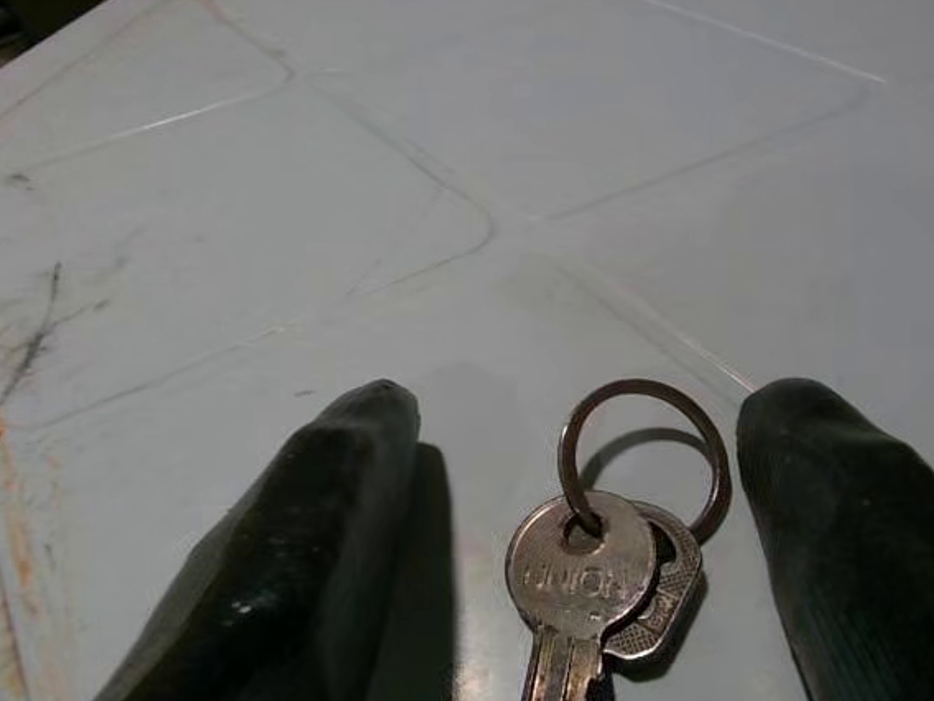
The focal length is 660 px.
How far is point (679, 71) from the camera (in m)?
0.198
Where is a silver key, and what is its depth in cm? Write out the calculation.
Position in the image: (640, 644)
Edge pixels: (641, 664), (673, 516)
Size in the image = sqrt((673 - 641)**2 + (664 - 516)**2) = 151 px
True size ~ 2.1 cm
Distance = focal length * true size / size in the image = 660 * 2.1 / 151 = 9.2 cm
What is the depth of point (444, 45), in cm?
22.1
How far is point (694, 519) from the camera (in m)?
0.102
